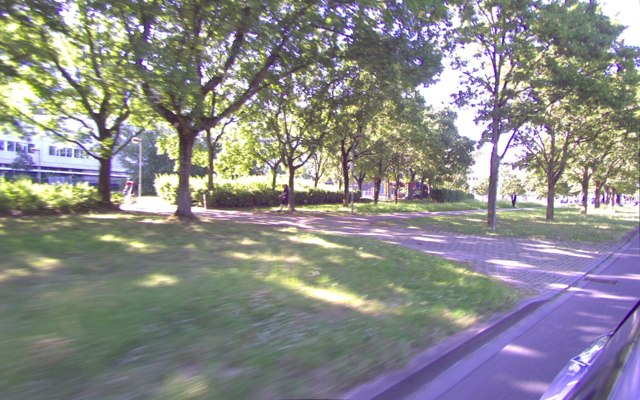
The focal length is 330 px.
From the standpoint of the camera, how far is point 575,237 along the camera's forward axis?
11595 mm

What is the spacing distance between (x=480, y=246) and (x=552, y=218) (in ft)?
44.0

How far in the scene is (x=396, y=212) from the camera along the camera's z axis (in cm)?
2081

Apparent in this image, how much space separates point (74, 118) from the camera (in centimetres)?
1762

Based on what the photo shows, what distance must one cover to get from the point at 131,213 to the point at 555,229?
59.3 feet

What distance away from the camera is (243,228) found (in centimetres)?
1032

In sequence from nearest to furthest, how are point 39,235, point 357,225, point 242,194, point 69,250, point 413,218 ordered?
point 69,250 → point 39,235 → point 357,225 → point 413,218 → point 242,194

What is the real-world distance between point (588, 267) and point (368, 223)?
7.86 meters

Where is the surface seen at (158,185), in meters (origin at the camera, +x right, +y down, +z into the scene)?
(-11.09, -0.73, 23.29)

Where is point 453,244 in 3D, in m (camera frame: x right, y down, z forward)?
(4.03, 1.36, 9.72)

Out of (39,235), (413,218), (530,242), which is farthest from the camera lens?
(413,218)

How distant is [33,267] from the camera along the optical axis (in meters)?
5.09

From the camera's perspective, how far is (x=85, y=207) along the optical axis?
14860 millimetres

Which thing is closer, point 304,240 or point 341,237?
point 304,240

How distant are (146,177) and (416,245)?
4692cm

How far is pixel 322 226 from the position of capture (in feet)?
41.6

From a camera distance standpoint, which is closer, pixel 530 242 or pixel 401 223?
pixel 530 242

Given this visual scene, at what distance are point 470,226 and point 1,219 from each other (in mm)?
17334

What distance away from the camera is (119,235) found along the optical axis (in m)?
8.42

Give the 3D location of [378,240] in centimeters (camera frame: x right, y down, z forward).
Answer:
(174, 117, 915)

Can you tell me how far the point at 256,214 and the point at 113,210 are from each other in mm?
6662

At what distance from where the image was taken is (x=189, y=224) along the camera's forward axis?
10636 mm

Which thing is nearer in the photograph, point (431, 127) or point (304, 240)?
point (304, 240)
